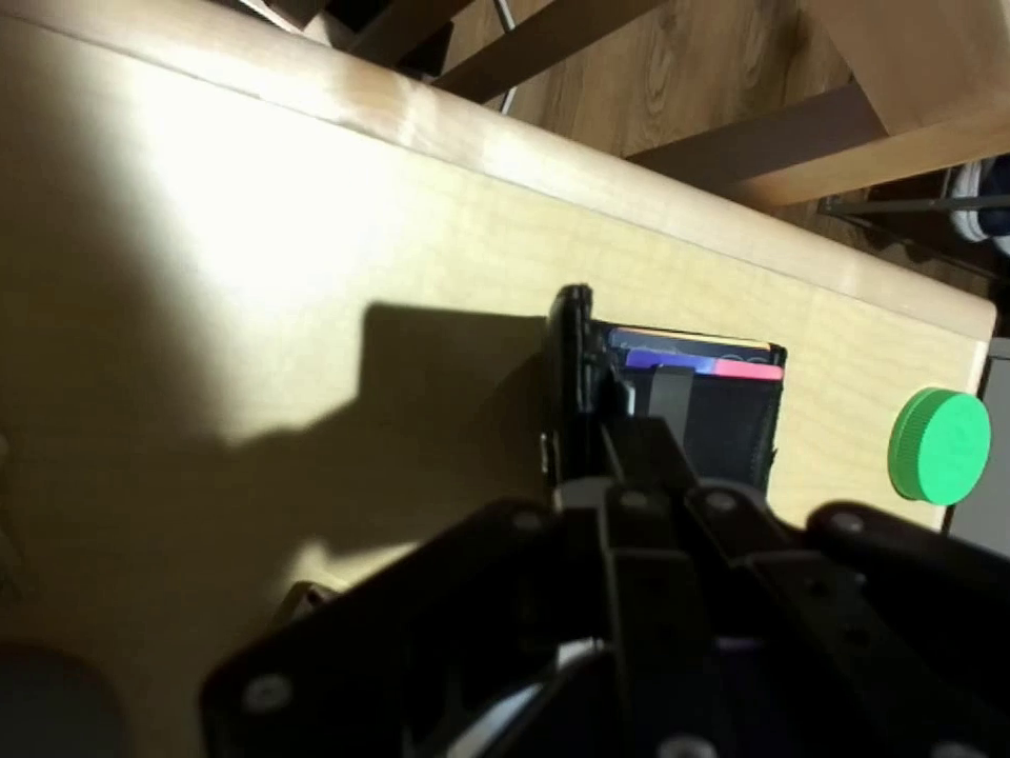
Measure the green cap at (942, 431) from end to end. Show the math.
Actual size ≈ 6.0 cm
Endpoints: (926, 502), (952, 391)
Apparent size = √((952 − 926)² + (502 − 391)²) = 114 px
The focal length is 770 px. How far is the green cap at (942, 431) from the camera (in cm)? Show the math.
Depth = focal length × actual size ÷ apparent size = 770 × 6.0 ÷ 114 = 40.5 cm
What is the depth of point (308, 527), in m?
0.26
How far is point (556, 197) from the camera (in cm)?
28.4
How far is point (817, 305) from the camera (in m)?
0.36
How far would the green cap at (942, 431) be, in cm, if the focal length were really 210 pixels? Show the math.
Depth = focal length × actual size ÷ apparent size = 210 × 6.0 ÷ 114 = 11.1 cm
